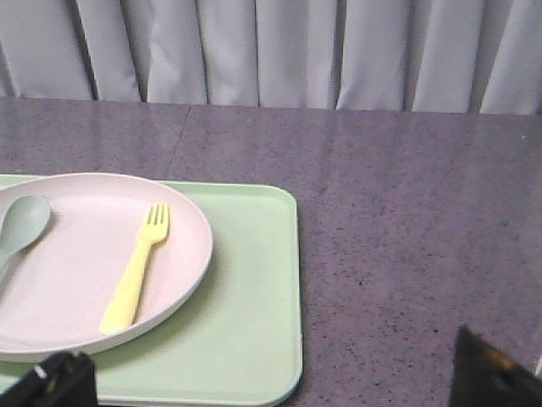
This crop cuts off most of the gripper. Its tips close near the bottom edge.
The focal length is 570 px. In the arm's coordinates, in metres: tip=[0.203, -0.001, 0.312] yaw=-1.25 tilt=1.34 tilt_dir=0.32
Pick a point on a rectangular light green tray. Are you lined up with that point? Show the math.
Rectangular light green tray: at (227, 352)
Spot straight below the gripper: below the picture
Gap right in the picture ≈ -0.029 m
Gap up in the picture ≈ 0.202 m
Picture right, in the arm's axes = (cos(yaw), sin(yaw)) = (cos(-1.25), sin(-1.25)) = (0.315, -0.949)
Picture up, in the arm's axes = (-sin(yaw), cos(yaw)) = (0.949, 0.315)
Move = gap right × picture right + gap up × picture up = -0.029 × (0.315, -0.949) + 0.202 × (0.949, 0.315) = (0.183, 0.091) m
Target = tip + move = (0.203, -0.001) + (0.183, 0.091) = (0.386, 0.090) m
Length of the move = √(0.183² + 0.091²) = 0.204 m
Lined up (within 0.02 m)? 0.204 ≥ 0.02, so no
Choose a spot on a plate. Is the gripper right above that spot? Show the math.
Plate: at (58, 288)
Spot straight below the gripper: below the picture
Gap right in the picture ≈ -0.161 m
Gap up in the picture ≈ 0.265 m
Picture right, in the arm's axes = (cos(yaw), sin(yaw)) = (cos(-1.25), sin(-1.25)) = (0.315, -0.949)
Picture up, in the arm's axes = (-sin(yaw), cos(yaw)) = (0.949, 0.315)
Move = gap right × picture right + gap up × picture up = -0.161 × (0.315, -0.949) + 0.265 × (0.949, 0.315) = (0.201, 0.236) m
Target = tip + move = (0.203, -0.001) + (0.201, 0.236) = (0.404, 0.235) m
Length of the move = √(0.201² + 0.236²) = 0.310 m
Lined up (within 0.02 m)? 0.310 ≥ 0.02, so no
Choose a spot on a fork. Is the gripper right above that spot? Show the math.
Fork: at (120, 312)
Spot straight below the gripper: below the picture
Gap right in the picture ≈ -0.107 m
Gap up in the picture ≈ 0.235 m
Picture right, in the arm's axes = (cos(yaw), sin(yaw)) = (cos(-1.25), sin(-1.25)) = (0.315, -0.949)
Picture up, in the arm's axes = (-sin(yaw), cos(yaw)) = (0.949, 0.315)
Move = gap right × picture right + gap up × picture up = -0.107 × (0.315, -0.949) + 0.235 × (0.949, 0.315) = (0.189, 0.176) m
Target = tip + move = (0.203, -0.001) + (0.189, 0.176) = (0.392, 0.175) m
Length of the move = √(0.189² + 0.176²) = 0.258 m
Lined up (within 0.02 m)? 0.258 ≥ 0.02, so no
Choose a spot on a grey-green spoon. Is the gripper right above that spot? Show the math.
Grey-green spoon: at (27, 215)
Spot straight below the gripper: below the picture
Gap right in the picture ≈ -0.210 m
Gap up in the picture ≈ 0.350 m
Picture right, in the arm's axes = (cos(yaw), sin(yaw)) = (cos(-1.25), sin(-1.25)) = (0.315, -0.949)
Picture up, in the arm's axes = (-sin(yaw), cos(yaw)) = (0.949, 0.315)
Move = gap right × picture right + gap up × picture up = -0.210 × (0.315, -0.949) + 0.350 × (0.949, 0.315) = (0.266, 0.310) m
Target = tip + move = (0.203, -0.001) + (0.266, 0.310) = (0.469, 0.309) m
Length of the move = √(0.266² + 0.310²) = 0.408 m
Lined up (within 0.02 m)? 0.408 ≥ 0.02, so no
